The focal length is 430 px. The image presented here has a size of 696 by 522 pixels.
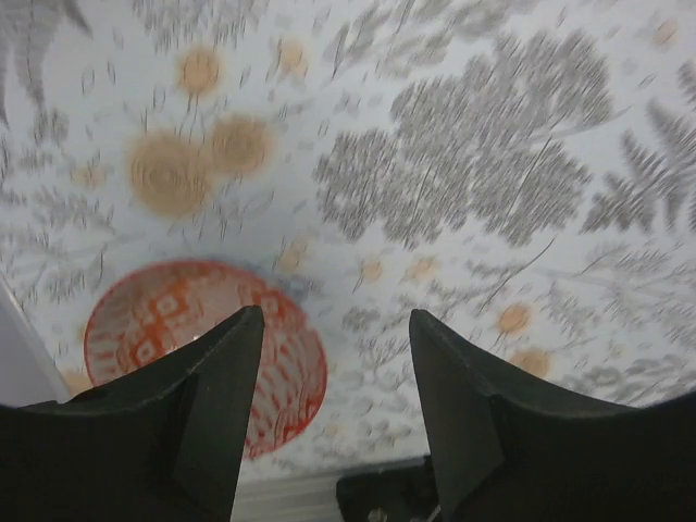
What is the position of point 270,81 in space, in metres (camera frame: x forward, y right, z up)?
(0.206, -0.034, 0.089)

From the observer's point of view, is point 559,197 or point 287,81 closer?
point 287,81

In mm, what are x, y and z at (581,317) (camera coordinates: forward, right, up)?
(257, 147, -32)

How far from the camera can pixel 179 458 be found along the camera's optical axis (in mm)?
74

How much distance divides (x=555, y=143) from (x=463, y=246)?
0.070 meters

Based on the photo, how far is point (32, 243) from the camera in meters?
0.241

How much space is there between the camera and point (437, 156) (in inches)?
8.65

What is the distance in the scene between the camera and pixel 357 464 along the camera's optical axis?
310 mm

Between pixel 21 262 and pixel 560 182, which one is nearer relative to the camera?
pixel 560 182

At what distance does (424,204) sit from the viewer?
0.230 m

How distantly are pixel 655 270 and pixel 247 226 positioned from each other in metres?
0.236

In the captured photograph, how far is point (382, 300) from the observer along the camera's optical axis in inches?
9.99

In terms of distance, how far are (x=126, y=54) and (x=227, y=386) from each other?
179 millimetres

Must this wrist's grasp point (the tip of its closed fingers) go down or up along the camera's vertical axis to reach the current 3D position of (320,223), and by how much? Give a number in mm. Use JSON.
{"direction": "up", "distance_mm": 41}

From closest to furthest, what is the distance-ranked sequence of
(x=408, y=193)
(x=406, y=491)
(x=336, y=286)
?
1. (x=408, y=193)
2. (x=336, y=286)
3. (x=406, y=491)

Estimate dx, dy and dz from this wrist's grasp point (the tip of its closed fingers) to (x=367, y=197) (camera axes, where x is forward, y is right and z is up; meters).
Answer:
(0.079, 0.016, 0.054)

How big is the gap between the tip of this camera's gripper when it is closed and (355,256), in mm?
97

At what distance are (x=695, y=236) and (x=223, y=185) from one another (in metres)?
0.263

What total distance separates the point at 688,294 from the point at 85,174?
351 millimetres

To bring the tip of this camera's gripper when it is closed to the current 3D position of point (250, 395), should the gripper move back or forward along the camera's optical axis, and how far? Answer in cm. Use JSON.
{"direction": "back", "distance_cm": 2.0}

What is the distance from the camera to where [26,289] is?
0.254m

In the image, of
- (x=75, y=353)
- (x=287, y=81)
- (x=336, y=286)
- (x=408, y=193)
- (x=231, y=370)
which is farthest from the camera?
(x=75, y=353)

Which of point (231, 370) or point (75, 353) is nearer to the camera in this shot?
point (231, 370)

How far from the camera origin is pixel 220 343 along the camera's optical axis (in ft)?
0.348

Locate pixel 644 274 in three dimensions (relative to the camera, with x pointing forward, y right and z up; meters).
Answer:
(0.246, 0.178, -0.006)

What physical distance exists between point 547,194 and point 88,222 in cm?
25.2

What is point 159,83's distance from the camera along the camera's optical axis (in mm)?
207
